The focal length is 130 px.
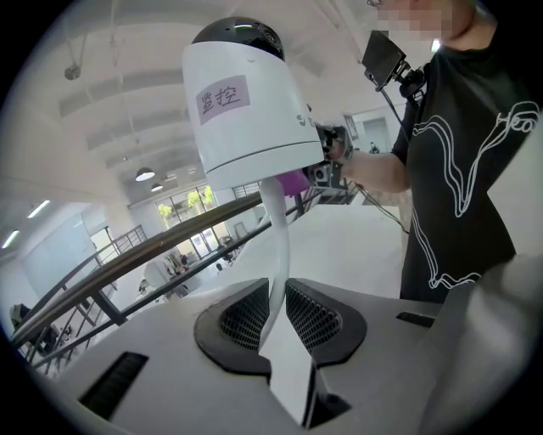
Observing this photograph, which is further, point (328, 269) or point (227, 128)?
point (328, 269)

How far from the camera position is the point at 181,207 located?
603.6 centimetres

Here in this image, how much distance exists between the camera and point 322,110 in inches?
120.86

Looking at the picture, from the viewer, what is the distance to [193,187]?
6.509m

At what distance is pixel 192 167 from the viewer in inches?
222.07

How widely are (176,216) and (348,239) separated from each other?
25.624 feet

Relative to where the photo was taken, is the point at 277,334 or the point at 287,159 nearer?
the point at 287,159

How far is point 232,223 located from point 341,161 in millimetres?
7924

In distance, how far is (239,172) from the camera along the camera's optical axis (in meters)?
0.076

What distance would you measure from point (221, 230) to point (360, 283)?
26.758 ft

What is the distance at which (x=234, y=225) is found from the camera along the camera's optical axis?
759.0 cm

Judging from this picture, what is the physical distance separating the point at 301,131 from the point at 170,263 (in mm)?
9136

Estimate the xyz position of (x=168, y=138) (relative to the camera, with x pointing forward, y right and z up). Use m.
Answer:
(3.208, -3.681, 2.660)

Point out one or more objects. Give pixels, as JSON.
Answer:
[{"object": "cloth", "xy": [295, 180]}]

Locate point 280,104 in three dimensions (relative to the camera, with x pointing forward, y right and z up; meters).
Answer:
(0.071, 0.003, 0.075)

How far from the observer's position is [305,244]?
604 millimetres

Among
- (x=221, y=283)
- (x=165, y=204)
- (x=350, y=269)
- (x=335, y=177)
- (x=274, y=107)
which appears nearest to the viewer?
(x=274, y=107)

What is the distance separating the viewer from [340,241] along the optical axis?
541mm
